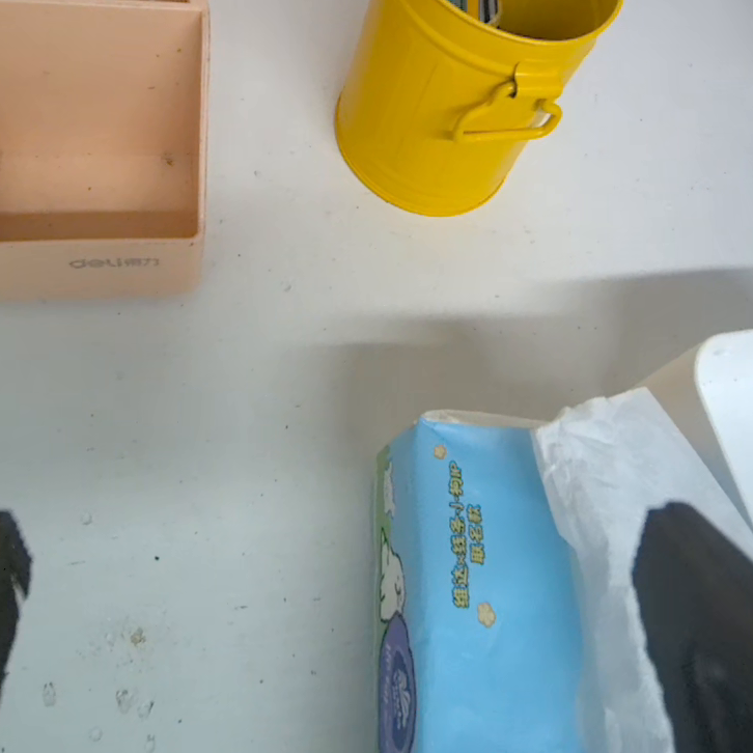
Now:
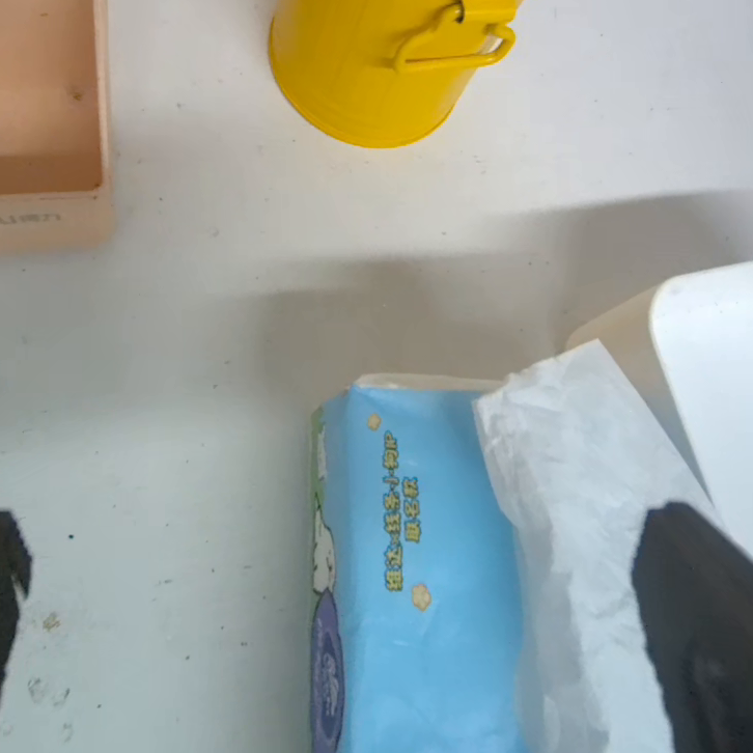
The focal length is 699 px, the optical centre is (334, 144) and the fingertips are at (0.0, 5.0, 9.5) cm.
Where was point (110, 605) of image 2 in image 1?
[191, 625]
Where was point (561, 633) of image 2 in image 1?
[619, 644]
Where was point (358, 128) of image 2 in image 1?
[418, 196]
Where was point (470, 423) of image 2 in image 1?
[530, 454]
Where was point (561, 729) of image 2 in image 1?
[622, 739]
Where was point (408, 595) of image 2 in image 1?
[474, 613]
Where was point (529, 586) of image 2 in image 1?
[587, 604]
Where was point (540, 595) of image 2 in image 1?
[599, 610]
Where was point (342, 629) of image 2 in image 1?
[413, 643]
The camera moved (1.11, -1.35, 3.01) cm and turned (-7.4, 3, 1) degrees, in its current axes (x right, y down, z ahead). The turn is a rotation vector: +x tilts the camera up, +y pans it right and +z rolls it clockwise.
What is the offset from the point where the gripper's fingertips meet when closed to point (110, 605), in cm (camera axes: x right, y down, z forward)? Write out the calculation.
Match in image 1: (191, 625)
Lens distortion: small
Corrected for the turn = (191, 625) rotated by (7.4, -3, -1) degrees = (172, 509)
Shift in y = 509 - 605 = -96 px
Pixels from centre = 509 - 144 = 365 px
Depth = (focal length · move down - pixels from centre · move ahead) / shift = (699 · (-1.35) - 365 · 3.01) / (-96) = (-943.65 - 1098.65) / (-96) = -2042.3 / (-96) = 21.3 cm
Right of the camera ≈ -6.8 cm
Down from the camera ≈ 13.2 cm
Offset = (right, down, depth) - fingertips = (-6.8, 13.2, 21.3) - (0.0, 5.0, 9.5) = (-6.8, 8.2, 11.8) cm
Between the fingers? no
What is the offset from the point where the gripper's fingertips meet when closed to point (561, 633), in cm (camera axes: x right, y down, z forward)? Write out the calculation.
Match in image 1: (619, 644)
Lens distortion: small
Corrected for the turn = (619, 644) rotated by (7.4, -3, -1) degrees = (564, 507)
Shift in y = 507 - 633 = -126 px
Pixels from centre = 507 - 144 = 363 px
Depth = (focal length · move down - pixels from centre · move ahead) / shift = (699 · (-1.35) - 363 · 3.01) / (-126) = (-943.65 - 1092.63) / (-126) = -2036.28 / (-126) = 16.2 cm
Right of the camera ≈ 5.2 cm
Down from the camera ≈ 10.7 cm
Offset = (right, down, depth) - fingertips = (5.2, 10.7, 16.2) - (0.0, 5.0, 9.5) = (5.2, 5.7, 6.7) cm
Between the fingers? no
